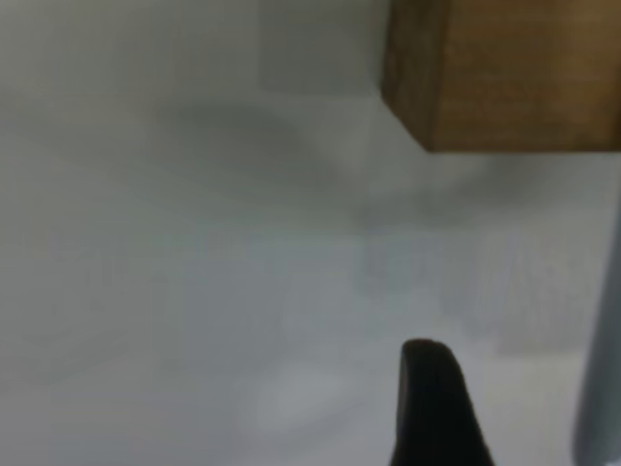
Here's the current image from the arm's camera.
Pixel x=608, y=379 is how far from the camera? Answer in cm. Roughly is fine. 12 cm
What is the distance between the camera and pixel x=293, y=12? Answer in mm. 133 mm
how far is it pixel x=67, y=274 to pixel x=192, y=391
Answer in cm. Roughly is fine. 4 cm
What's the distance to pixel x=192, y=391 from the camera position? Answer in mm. 162 mm
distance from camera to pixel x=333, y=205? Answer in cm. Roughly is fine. 15 cm
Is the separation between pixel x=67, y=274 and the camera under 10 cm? No
